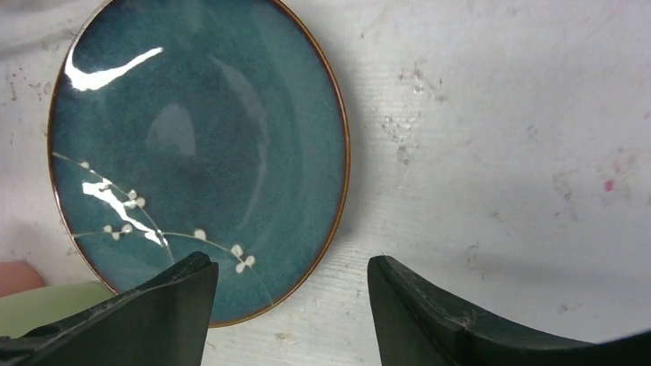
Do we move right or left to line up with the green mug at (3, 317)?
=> Left.
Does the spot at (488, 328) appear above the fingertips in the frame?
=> No.
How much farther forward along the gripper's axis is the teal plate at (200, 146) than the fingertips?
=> 11.5 cm.
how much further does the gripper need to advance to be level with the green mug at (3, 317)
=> 1.7 cm.
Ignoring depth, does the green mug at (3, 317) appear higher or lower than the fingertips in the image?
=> Lower.
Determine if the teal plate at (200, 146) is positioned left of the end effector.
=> Yes.
